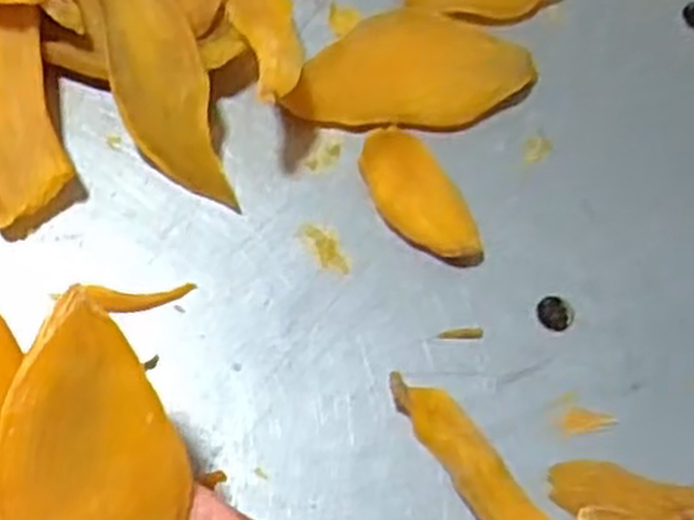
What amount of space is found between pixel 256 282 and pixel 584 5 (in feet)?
0.679

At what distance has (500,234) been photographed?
411 mm

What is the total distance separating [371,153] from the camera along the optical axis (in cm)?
40.8

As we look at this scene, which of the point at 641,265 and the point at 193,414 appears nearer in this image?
the point at 193,414

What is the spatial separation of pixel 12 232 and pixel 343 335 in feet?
0.465

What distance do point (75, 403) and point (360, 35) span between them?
0.752 ft

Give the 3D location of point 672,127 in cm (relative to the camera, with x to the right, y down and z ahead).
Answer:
(14.2, -5.8, 44.7)

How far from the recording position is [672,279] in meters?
0.419

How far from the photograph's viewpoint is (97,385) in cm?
26.4

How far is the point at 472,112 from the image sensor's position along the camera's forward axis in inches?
16.53

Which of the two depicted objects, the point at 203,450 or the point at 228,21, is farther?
the point at 228,21

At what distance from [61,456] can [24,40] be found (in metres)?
0.197

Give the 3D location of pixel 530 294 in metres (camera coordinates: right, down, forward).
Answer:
(0.074, 0.015, 0.404)

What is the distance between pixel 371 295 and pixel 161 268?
0.087 metres

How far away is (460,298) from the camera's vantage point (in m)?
0.397

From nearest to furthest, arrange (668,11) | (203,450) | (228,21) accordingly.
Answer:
(203,450) < (228,21) < (668,11)

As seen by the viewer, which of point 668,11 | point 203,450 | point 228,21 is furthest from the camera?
point 668,11

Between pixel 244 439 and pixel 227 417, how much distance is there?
11 millimetres

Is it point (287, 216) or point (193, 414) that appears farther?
point (287, 216)

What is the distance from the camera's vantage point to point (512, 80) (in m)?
0.425

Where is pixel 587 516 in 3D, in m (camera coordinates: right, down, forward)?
(0.090, 0.098, 0.365)

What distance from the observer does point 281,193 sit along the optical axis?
40.0 cm

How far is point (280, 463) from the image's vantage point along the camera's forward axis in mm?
358
